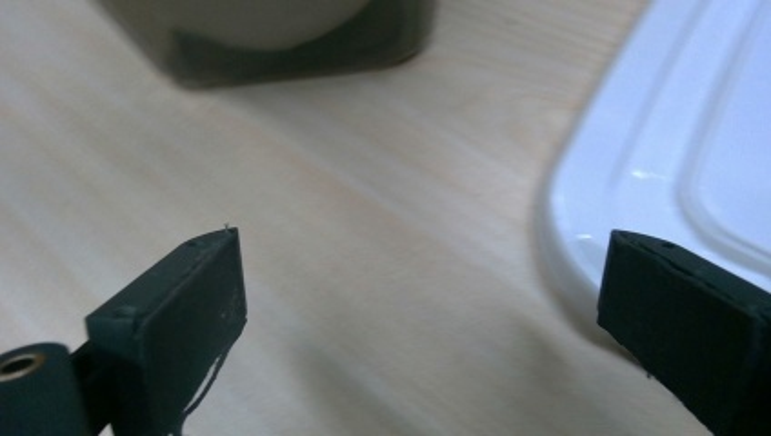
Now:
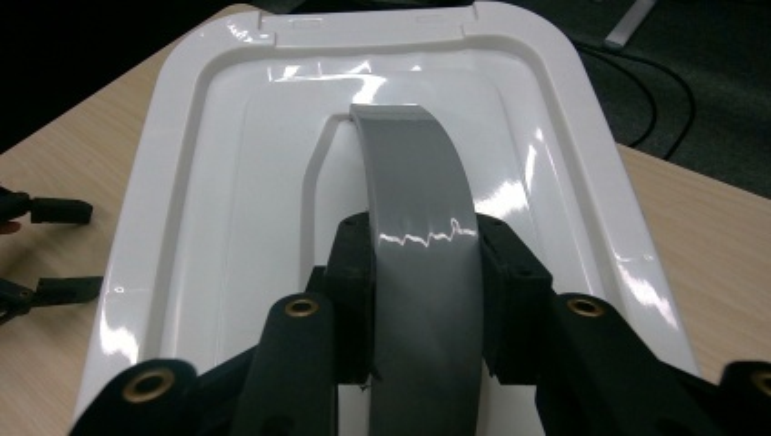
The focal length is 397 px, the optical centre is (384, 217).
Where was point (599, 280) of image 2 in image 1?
out of view
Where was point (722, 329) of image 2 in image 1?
out of view
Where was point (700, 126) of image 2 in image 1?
out of view
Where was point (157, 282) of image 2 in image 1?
out of view
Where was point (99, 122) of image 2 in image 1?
out of view
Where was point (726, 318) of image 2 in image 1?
out of view
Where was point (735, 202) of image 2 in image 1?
out of view
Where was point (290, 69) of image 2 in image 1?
out of view
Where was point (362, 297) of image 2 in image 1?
moved
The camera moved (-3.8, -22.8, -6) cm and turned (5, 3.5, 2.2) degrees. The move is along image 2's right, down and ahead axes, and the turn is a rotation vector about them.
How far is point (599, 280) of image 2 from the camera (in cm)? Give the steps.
Same point in image 1: out of view, so can't triangulate
Estimated depth ≈ 12.6 cm
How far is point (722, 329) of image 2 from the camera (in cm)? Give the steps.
Same point in image 1: out of view, so can't triangulate
Estimated depth ≈ 28.5 cm
